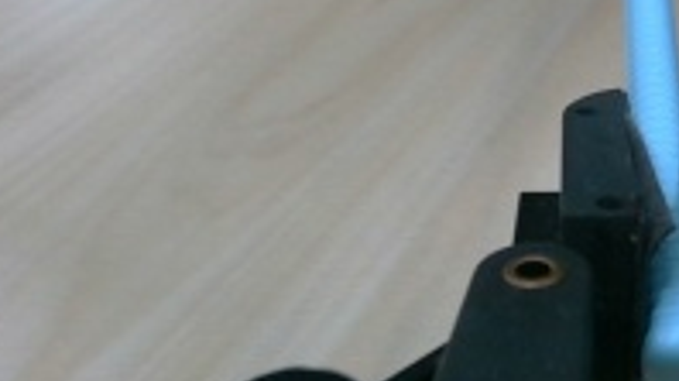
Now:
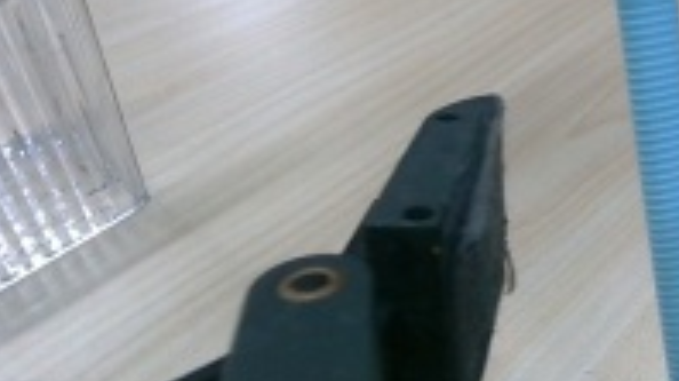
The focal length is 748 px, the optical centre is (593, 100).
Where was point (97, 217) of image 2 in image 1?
out of view
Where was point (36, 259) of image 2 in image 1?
out of view
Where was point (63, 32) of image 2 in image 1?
out of view
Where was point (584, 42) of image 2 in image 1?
out of view
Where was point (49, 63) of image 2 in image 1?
out of view
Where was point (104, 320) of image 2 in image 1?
out of view
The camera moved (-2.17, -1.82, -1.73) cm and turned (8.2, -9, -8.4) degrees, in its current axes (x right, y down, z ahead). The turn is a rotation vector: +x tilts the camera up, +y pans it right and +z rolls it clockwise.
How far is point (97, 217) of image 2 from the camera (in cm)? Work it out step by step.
In image 1: out of view, so can't triangulate
Depth by eye ≈ 24.2 cm
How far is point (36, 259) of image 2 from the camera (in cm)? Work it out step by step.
In image 1: out of view, so can't triangulate
Depth by eye ≈ 22.9 cm
